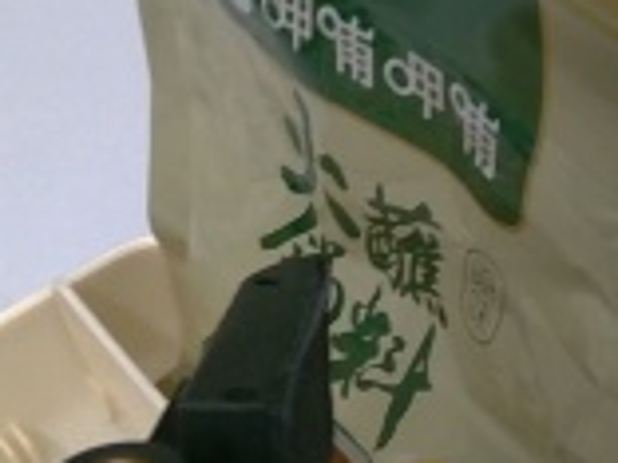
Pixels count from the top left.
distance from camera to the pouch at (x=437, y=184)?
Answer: approximately 12.0 centimetres
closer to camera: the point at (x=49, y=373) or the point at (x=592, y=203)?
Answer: the point at (x=592, y=203)
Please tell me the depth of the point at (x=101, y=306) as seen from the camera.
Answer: approximately 21.3 centimetres
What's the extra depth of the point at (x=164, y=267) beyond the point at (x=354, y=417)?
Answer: approximately 5.6 centimetres
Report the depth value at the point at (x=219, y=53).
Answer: approximately 14.7 centimetres
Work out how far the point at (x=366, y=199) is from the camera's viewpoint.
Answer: approximately 13.7 centimetres
